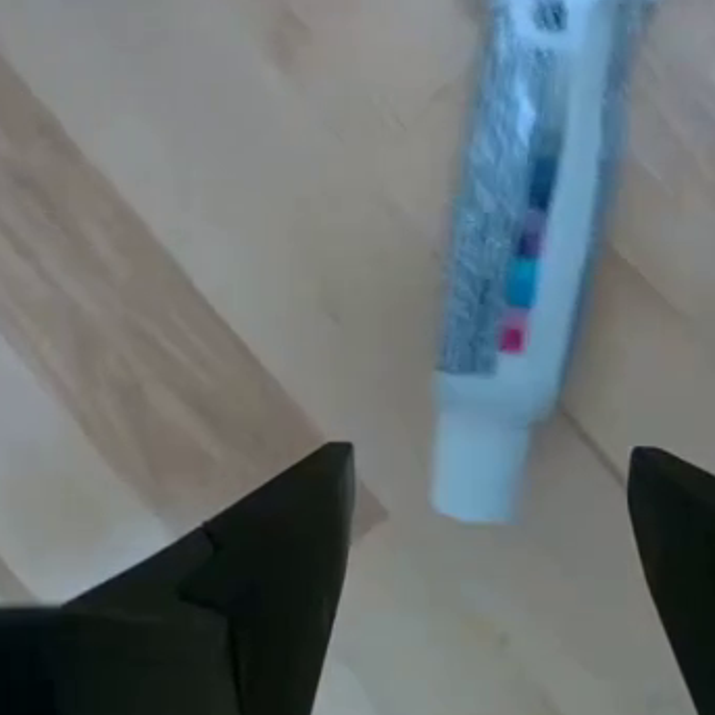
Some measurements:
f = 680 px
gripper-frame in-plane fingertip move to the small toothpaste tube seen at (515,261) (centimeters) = right 0.3, up 3.2
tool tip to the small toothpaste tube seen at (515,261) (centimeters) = 3.4
